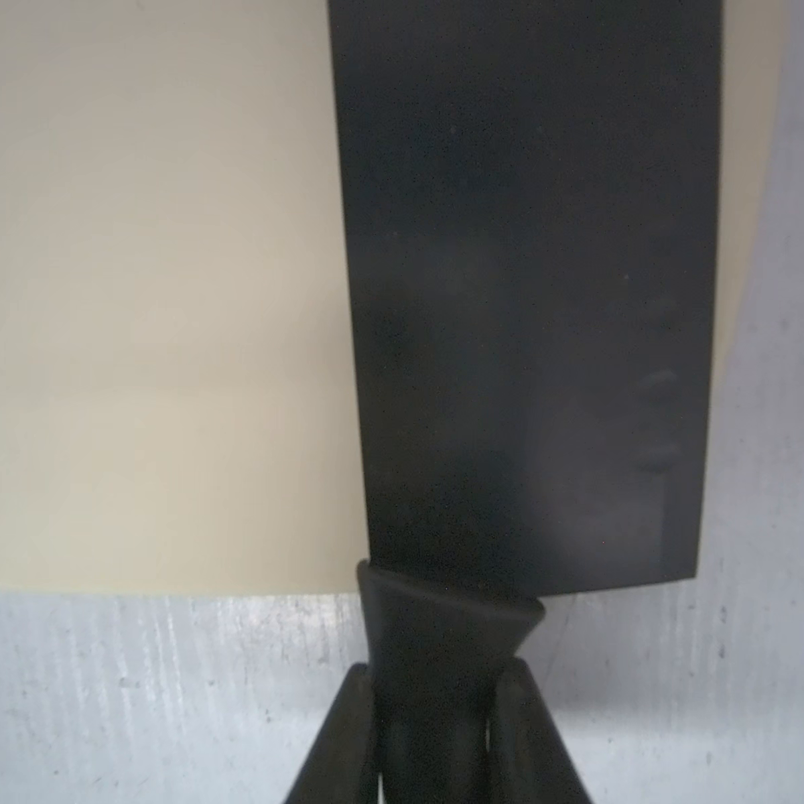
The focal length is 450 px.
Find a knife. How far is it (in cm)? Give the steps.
Pixel: (529, 312)
Edges: (358, 401), (708, 401)
Span in the image = 708 − 358 = 350 px
Real span ≈ 6.9 cm
Depth = focal length × real span / span in the image = 450 × 6.9 / 350 = 8.9 cm
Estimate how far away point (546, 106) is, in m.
0.080
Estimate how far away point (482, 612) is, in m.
0.082
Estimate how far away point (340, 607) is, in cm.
10.2
